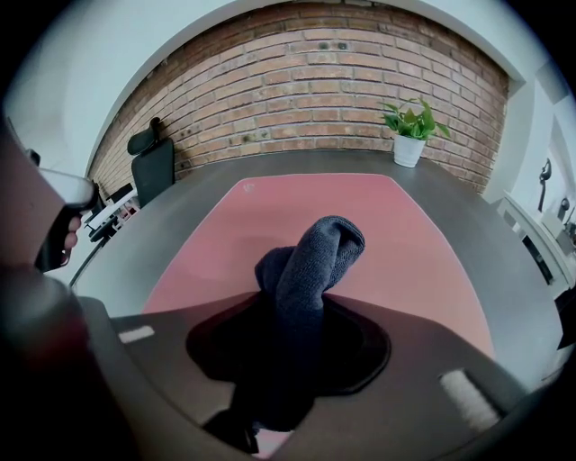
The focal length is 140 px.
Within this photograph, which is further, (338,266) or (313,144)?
(313,144)

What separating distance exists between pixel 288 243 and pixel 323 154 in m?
0.456

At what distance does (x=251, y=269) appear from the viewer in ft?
0.488

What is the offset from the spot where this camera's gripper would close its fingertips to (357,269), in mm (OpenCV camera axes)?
(82, -6, 24)

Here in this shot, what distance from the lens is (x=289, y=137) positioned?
547 mm

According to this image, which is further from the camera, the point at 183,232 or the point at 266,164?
the point at 266,164

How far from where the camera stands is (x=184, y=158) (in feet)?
2.245

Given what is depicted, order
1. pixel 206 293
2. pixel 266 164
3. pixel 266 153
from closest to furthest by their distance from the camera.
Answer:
1. pixel 206 293
2. pixel 266 164
3. pixel 266 153

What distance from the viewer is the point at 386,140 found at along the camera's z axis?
0.462 m

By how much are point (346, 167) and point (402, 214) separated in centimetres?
23.4

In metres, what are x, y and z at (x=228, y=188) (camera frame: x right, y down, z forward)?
(-0.159, -0.098, 0.343)

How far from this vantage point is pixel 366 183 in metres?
0.272

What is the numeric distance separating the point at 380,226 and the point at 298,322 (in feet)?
0.564

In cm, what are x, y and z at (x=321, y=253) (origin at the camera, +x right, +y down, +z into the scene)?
(2.3, 1.9, 8.7)

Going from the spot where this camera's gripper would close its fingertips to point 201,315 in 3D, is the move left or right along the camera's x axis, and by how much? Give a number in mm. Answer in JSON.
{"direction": "left", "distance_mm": 35}

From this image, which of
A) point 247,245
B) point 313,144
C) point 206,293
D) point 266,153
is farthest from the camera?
point 266,153

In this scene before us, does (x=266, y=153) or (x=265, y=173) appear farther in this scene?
(x=266, y=153)

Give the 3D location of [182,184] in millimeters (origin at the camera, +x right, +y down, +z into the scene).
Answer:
(-443, -172, 478)

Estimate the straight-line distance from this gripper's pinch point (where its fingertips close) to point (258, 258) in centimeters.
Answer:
6.0

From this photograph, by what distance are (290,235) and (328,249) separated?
95 mm

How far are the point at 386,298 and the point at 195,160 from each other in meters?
0.990

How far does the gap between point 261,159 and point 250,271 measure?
50.8cm

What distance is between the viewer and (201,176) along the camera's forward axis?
50.9 centimetres

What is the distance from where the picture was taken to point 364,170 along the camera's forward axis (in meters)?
0.333

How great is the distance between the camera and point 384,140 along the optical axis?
46.2 cm

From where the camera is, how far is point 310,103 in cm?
44.0

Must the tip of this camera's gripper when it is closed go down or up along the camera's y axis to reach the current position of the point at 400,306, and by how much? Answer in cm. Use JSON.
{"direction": "down", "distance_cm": 2.3}
